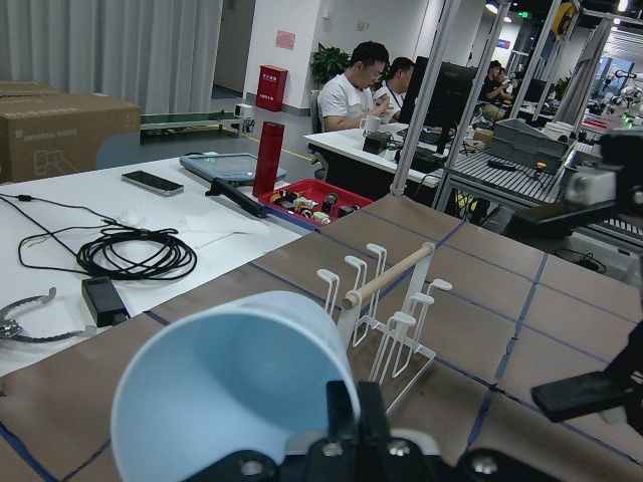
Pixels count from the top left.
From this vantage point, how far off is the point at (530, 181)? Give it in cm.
Around 210.4cm
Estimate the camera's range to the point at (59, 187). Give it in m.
Around 1.185m
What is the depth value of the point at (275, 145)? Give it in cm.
Around 134.6cm
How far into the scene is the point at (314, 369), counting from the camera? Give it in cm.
Around 21.6cm
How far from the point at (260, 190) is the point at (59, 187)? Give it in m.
Around 0.526m
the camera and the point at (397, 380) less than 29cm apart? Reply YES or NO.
NO
